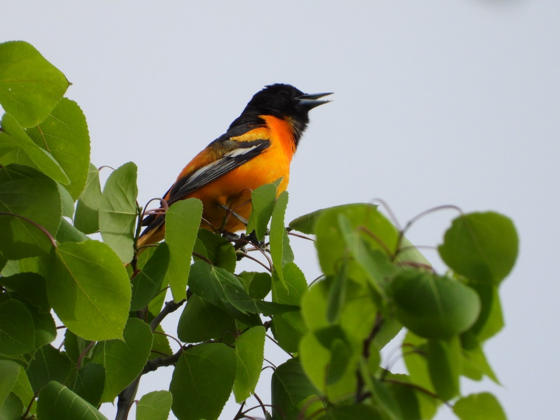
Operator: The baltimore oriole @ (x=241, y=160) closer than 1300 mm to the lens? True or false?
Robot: True
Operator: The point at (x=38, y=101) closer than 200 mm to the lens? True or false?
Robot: False
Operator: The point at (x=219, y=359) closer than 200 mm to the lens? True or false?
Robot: False
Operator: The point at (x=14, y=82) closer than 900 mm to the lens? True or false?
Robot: True
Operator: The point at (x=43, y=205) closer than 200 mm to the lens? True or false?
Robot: False
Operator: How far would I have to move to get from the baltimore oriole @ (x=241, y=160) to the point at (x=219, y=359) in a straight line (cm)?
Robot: ~26.1 cm
